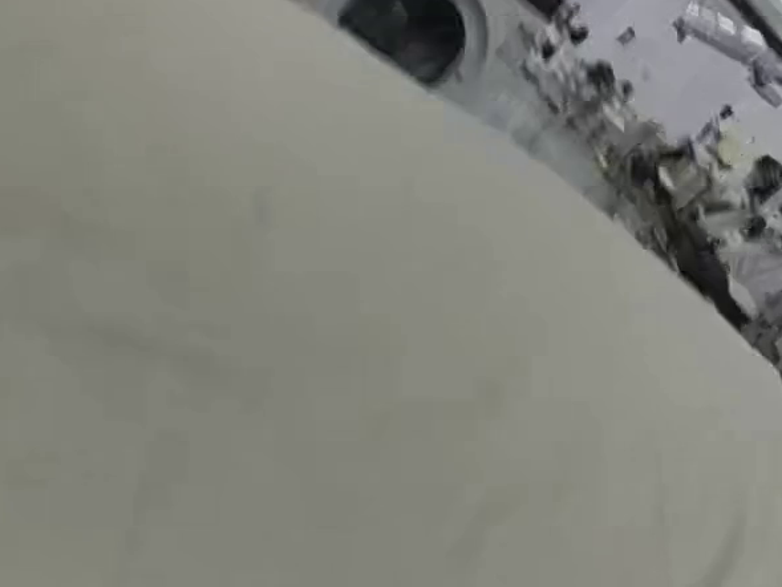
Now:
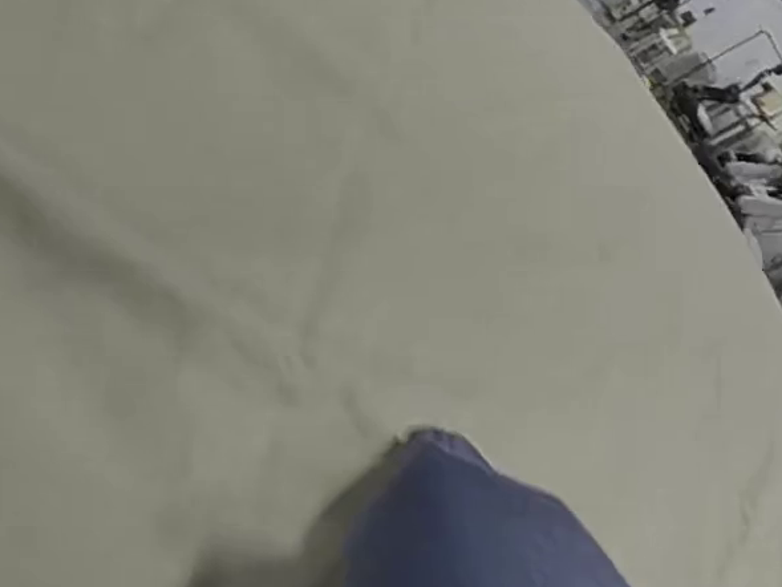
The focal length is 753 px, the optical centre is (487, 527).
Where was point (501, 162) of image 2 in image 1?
[349, 349]
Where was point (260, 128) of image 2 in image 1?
[54, 428]
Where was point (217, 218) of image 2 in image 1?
[9, 539]
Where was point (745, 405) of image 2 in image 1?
[702, 490]
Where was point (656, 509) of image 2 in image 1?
out of view
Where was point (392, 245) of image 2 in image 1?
[203, 494]
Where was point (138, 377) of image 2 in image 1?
out of view
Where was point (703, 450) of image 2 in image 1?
[636, 564]
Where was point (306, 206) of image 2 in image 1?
[103, 492]
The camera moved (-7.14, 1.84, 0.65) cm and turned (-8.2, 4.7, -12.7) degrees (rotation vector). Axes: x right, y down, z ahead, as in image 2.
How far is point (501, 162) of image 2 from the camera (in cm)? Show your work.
Match in image 1: (349, 349)
Lens distortion: too large to triangulate
Depth by eye ≈ 30.9 cm
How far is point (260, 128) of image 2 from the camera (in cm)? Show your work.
Match in image 1: (54, 428)
Lens distortion: too large to triangulate
Depth by eye ≈ 17.1 cm
